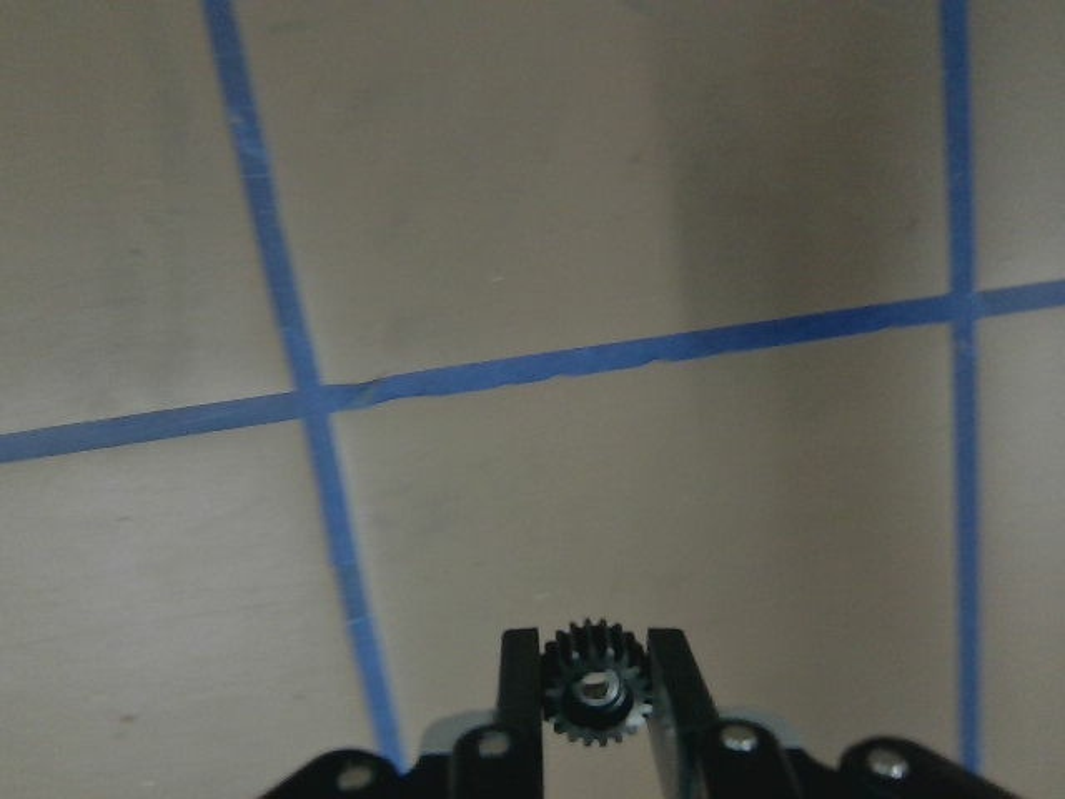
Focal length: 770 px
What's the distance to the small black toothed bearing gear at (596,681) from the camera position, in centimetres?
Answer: 14.6 centimetres
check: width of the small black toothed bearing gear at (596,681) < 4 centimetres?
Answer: Yes
